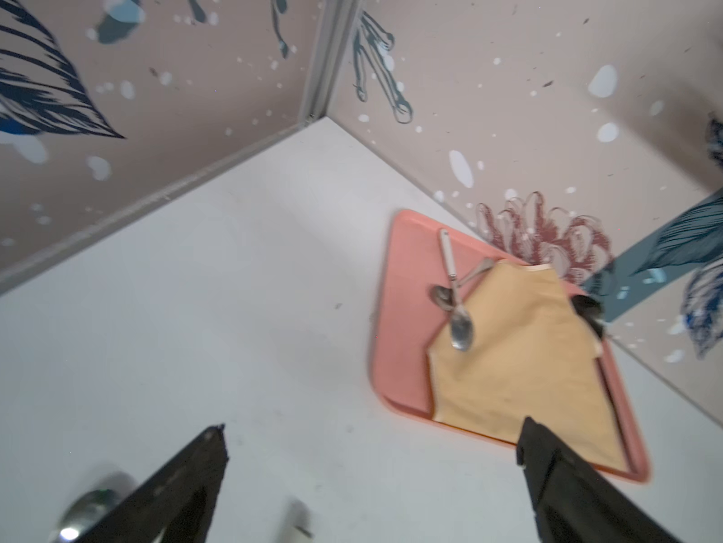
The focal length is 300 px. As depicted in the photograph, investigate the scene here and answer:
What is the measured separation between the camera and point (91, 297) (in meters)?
0.261

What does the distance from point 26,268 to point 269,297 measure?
0.661 ft

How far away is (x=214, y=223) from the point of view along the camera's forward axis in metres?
0.337

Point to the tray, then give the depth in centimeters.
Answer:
(410,281), 39.0 centimeters

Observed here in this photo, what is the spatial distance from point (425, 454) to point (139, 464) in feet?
0.742

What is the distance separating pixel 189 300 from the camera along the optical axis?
0.286m

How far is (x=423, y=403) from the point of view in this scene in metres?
0.307

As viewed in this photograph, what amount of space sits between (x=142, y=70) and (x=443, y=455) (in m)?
0.443

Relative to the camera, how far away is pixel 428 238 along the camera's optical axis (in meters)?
0.454

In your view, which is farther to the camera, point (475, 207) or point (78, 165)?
point (475, 207)

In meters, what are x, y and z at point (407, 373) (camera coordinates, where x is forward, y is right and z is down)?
(0.318, 0.050, 0.101)

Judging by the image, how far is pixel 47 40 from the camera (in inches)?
8.97

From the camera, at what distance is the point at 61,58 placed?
0.240 meters

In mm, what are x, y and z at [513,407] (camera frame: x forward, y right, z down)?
(336, 173, 144)

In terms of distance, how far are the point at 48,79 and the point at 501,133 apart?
0.502 m

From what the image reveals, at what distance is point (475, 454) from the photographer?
30.2cm

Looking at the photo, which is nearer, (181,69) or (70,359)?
(70,359)

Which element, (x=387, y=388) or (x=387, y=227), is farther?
(x=387, y=227)
